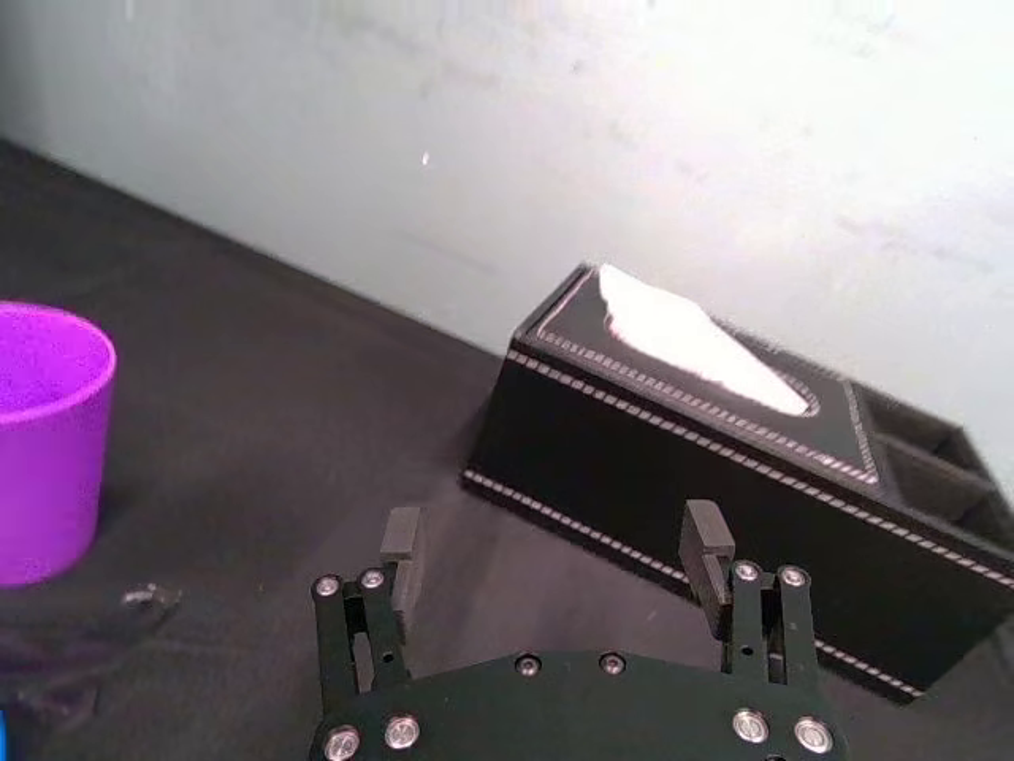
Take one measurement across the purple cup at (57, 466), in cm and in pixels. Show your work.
Actual size ≈ 9.3 cm
Edges: (57, 309), (57, 573)
Apparent size = 573 − 309 = 264 px
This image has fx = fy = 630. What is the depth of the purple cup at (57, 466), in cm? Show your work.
Depth = focal length × actual size / apparent size = 630 × 9.3 / 264 = 22.2 cm
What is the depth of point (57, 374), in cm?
22.4
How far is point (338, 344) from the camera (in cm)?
40.2
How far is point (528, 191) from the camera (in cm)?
65.3
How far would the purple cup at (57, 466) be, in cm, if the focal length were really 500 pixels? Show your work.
Depth = focal length × actual size / apparent size = 500 × 9.3 / 264 = 17.6 cm
